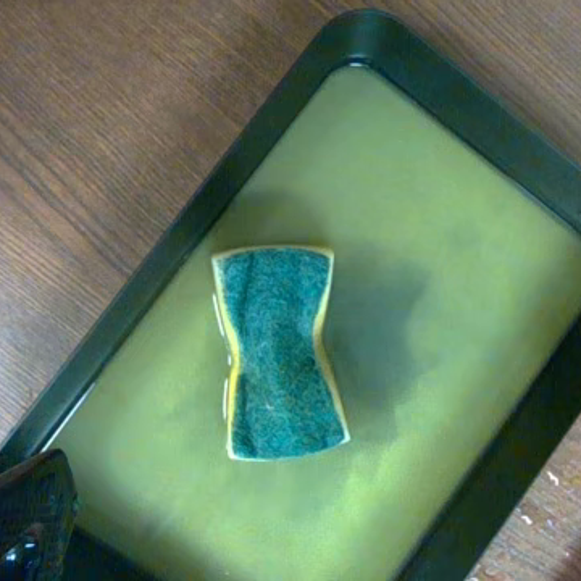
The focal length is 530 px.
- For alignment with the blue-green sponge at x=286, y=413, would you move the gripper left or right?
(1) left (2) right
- 1
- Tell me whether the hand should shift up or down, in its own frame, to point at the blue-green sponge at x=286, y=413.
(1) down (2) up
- 1
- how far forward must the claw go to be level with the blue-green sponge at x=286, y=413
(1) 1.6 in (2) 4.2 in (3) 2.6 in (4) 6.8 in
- 2
